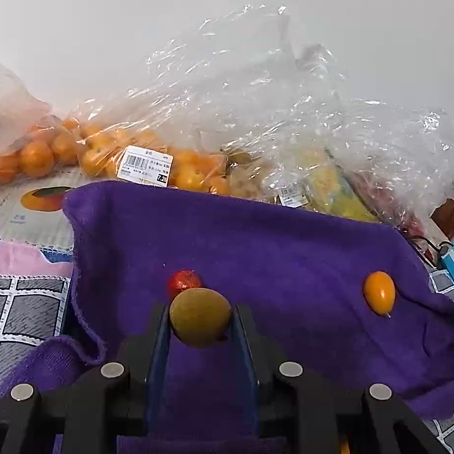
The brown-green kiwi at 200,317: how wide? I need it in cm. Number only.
2.3
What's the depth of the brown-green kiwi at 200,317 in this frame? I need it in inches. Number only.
4.2
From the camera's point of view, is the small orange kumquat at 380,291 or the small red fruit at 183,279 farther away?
small orange kumquat
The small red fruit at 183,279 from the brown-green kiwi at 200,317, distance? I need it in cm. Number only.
9.9
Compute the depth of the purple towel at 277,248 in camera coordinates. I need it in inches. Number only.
11.0
